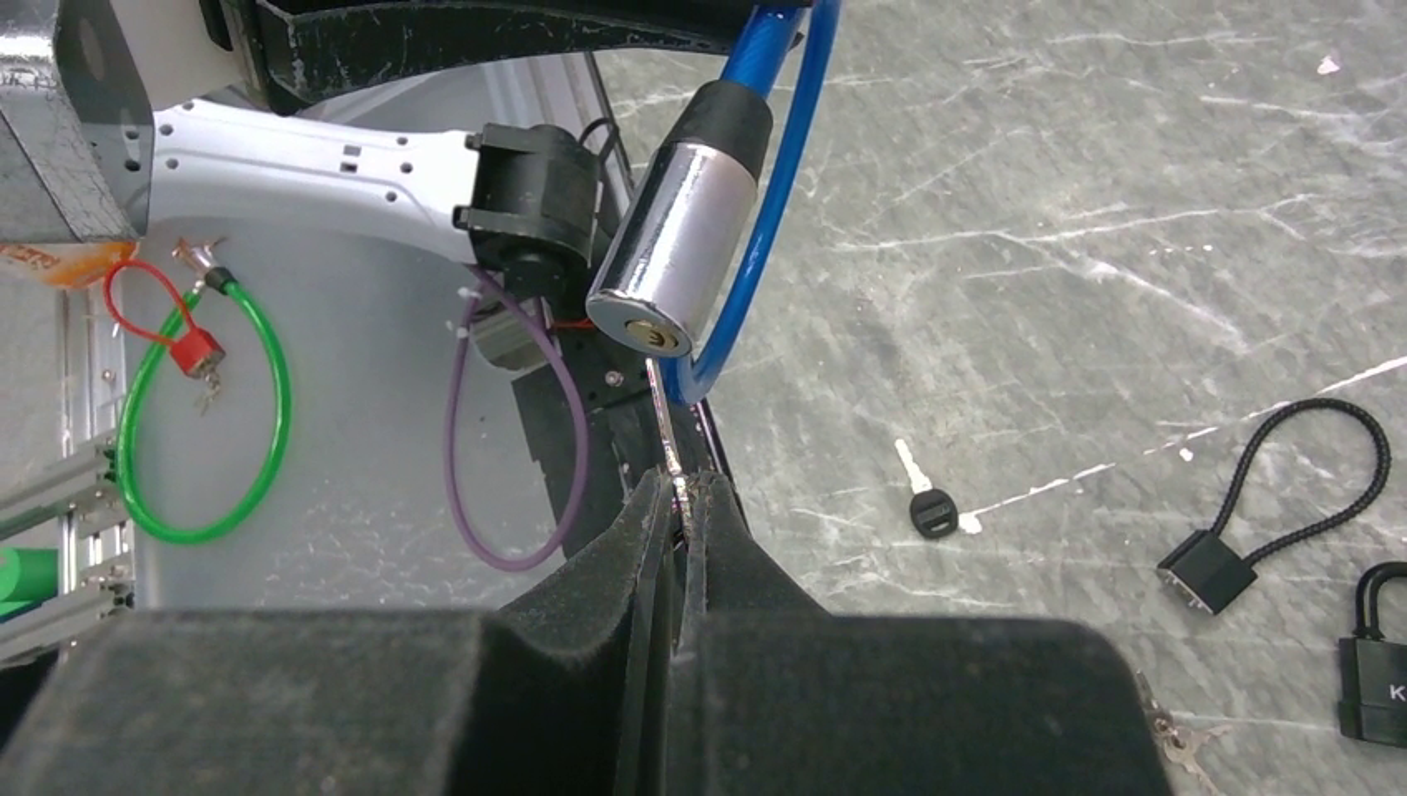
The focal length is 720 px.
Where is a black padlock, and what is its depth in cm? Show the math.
Position in the image: (1369, 655)
Opposite edges: (1372, 567), (1372, 742)
Span in pixels = 742 − 567 = 175 px
Actual span ≈ 8.3 cm
Depth = focal length × actual span / span in pixels = 720 × 8.3 / 175 = 34.1 cm
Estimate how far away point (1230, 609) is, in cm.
38.4
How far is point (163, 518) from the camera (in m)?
0.601
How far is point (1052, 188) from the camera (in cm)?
46.5
